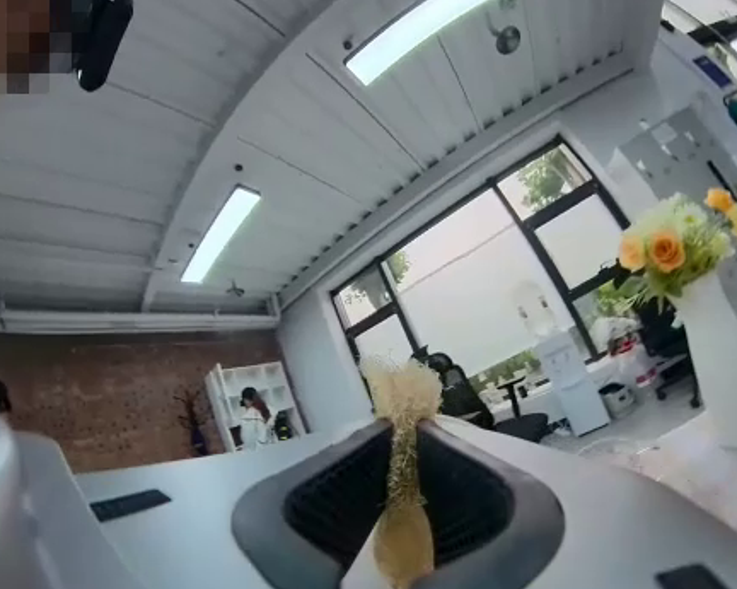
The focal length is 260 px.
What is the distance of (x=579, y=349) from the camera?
1892 millimetres

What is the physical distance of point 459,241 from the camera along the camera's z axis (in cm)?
275.9

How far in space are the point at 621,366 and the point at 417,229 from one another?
2512 millimetres

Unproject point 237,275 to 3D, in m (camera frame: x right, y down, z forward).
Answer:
(-1.639, -0.233, 3.123)

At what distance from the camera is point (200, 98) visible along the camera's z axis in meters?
1.23

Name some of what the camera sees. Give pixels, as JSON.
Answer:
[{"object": "scrubber", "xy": [401, 495]}]

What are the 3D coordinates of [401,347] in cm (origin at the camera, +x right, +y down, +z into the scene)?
(40.7, 66.5, 315.8)

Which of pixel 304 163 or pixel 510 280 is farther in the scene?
pixel 510 280

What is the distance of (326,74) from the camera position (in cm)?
139.3

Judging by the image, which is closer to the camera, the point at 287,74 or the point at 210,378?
the point at 287,74

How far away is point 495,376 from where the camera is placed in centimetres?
246.5

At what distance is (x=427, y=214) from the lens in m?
2.79

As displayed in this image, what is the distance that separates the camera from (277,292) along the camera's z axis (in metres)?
3.90

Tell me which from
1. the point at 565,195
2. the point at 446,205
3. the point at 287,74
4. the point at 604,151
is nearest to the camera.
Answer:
the point at 287,74

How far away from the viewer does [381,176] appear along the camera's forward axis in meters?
2.49

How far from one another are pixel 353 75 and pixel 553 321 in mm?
2148

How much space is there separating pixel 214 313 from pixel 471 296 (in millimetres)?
3293

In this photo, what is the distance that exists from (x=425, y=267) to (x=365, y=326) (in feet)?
3.78
